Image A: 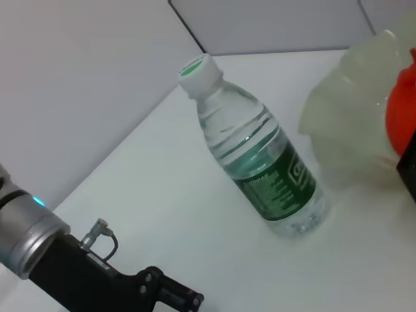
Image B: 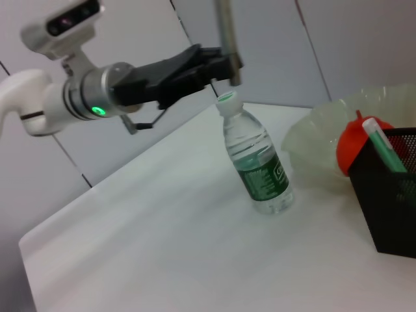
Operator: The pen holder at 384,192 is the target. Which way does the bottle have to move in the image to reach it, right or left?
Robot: Right.
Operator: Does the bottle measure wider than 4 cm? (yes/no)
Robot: Yes.
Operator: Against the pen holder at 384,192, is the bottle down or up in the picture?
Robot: Up.
